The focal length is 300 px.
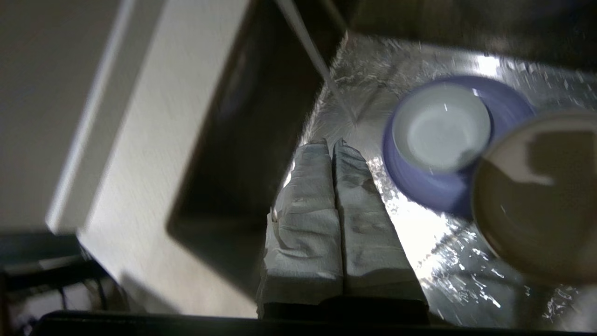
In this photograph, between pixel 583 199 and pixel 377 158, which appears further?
pixel 377 158

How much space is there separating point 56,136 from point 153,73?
15.2 centimetres

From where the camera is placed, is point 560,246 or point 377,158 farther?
point 377,158

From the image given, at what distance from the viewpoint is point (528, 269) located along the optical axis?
0.342 metres

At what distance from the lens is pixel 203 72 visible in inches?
14.31

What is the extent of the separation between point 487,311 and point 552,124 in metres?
0.235

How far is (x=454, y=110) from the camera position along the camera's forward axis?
39.3 cm

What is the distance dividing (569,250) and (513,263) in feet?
0.183

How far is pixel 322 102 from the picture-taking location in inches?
20.04

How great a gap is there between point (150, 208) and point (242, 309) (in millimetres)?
175

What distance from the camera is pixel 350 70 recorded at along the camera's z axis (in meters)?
0.483

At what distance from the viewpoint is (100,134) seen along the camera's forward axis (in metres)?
0.424

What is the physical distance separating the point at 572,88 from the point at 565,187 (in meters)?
0.117

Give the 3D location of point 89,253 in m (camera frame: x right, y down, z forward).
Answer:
(-0.303, 0.122, 0.430)

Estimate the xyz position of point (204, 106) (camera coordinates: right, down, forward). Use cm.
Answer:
(-11.2, -7.4, 35.6)

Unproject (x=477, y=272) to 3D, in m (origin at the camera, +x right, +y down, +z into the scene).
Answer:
(0.229, 0.133, 0.383)

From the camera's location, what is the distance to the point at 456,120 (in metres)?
0.394

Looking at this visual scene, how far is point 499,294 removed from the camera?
369 millimetres

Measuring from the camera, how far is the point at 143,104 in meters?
0.408

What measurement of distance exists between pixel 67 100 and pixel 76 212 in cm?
16.0
